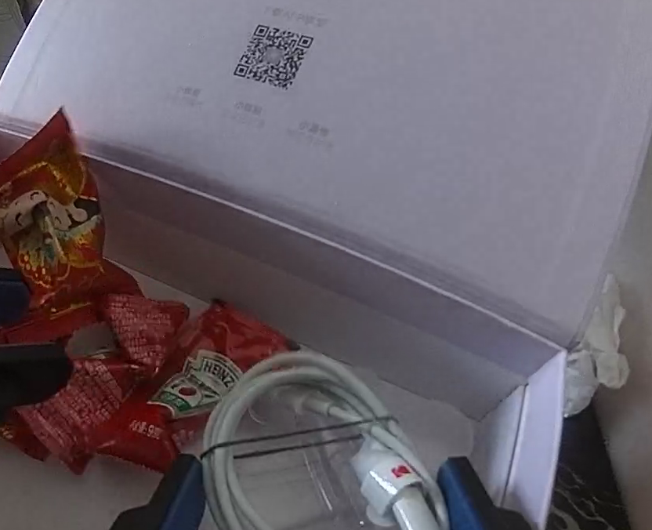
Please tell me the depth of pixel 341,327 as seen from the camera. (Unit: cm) roughly 15.2cm
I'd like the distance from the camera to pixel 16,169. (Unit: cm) roughly 12.1cm
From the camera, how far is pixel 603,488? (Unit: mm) roughly 152mm
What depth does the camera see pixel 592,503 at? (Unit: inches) roughly 5.8in
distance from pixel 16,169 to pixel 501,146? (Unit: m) roughly 0.139m
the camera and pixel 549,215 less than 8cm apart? no
